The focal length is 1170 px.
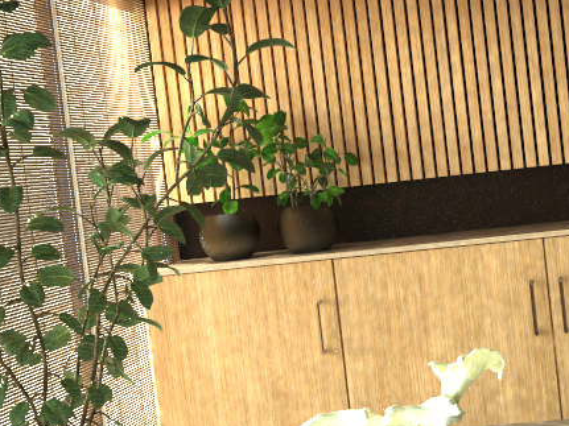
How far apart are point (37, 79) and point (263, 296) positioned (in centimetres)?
182

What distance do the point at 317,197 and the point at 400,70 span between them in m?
0.99

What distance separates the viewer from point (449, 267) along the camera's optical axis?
6699 mm

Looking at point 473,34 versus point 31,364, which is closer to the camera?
point 31,364

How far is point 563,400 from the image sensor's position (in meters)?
6.58

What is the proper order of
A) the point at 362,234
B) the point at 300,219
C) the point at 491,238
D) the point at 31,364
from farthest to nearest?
the point at 362,234, the point at 300,219, the point at 491,238, the point at 31,364

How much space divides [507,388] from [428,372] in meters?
0.47

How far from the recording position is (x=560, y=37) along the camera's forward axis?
278 inches

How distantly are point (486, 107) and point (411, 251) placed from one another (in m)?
1.11

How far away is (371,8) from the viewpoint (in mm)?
7338

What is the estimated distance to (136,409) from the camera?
6916 mm

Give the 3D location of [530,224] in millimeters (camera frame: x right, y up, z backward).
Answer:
(1558, -75, -7328)

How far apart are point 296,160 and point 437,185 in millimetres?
920

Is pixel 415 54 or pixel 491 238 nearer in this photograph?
pixel 491 238

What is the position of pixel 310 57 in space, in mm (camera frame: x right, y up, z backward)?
(176, 1013, -7661)

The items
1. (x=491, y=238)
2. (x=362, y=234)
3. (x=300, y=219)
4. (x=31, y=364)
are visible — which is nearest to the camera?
(x=31, y=364)

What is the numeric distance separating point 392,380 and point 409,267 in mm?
677

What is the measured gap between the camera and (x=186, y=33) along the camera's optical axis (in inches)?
194

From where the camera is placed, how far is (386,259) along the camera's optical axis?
267 inches

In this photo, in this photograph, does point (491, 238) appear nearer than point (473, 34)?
Yes

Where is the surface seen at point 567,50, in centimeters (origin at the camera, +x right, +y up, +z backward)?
(173, 100, -705)

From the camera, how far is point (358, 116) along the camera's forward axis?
24.3ft

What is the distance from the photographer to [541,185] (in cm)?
733
